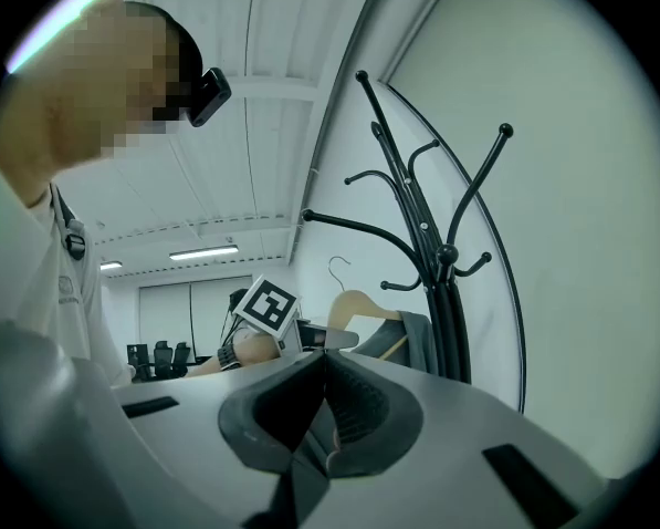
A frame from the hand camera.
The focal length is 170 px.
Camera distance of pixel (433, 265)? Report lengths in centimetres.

23.6 centimetres.

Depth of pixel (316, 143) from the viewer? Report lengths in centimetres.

Around 136.1 centimetres.

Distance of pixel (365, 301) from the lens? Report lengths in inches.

It's about 12.5 inches away.

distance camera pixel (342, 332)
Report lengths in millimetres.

It's about 255 millimetres away.

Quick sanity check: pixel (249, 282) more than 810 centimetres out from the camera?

no

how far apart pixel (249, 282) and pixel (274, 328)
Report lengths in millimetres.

That's roughly 4025 millimetres.

